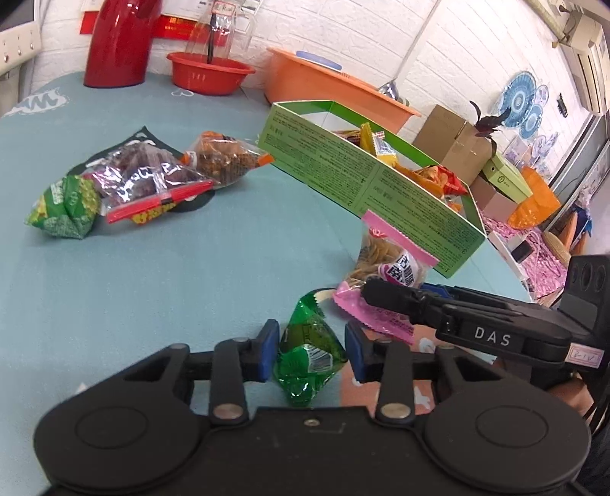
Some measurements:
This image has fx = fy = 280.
### Guess how far the spot at (392,325) is from the lens. No need to be exact.
Roughly 194mm from the viewpoint.

### Tell me how far into the scene the spot at (281,96) sits, measured from the camera. No need to be exact.
Depth: 450mm.

### The spot at (392,325) is how far from the spot at (243,281)? No need to be exact.
The distance is about 109mm.

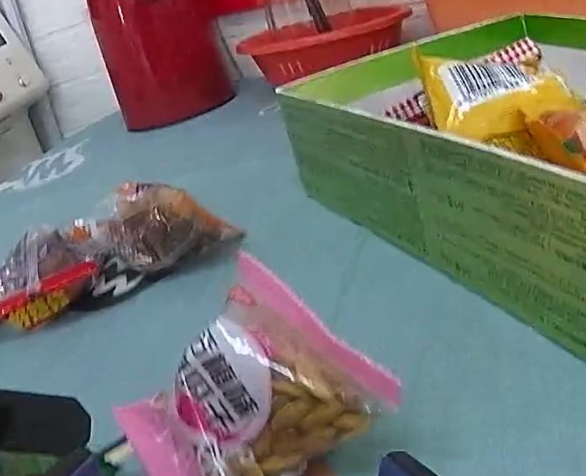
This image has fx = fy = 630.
### Guess how far the spot at (200,434) is from the lens. No need to be exact.
Roughly 158mm from the viewpoint.

### Tell me how far into the scene the spot at (508,125) sits, measured from the camera. No need to be exact.
Depth: 260mm.

### The spot at (15,304) is how far from the spot at (200,434)? No need to be exact.
The distance is about 197mm.

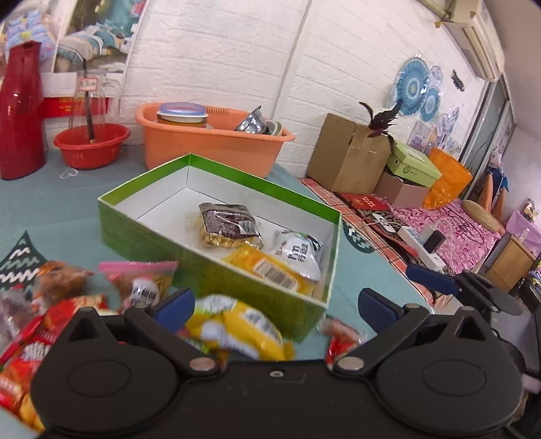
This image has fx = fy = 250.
### Guess how far the spot at (232,376) is from the lens. No need to be exact.
Roughly 55mm from the viewpoint.

### Tell me how far into the scene the spot at (242,340) sits, measured from the camera. No need to be exact.
Depth: 173mm.

### The spot at (223,313) is how far from the spot at (248,255)? No need to be exact.
The distance is about 100mm.

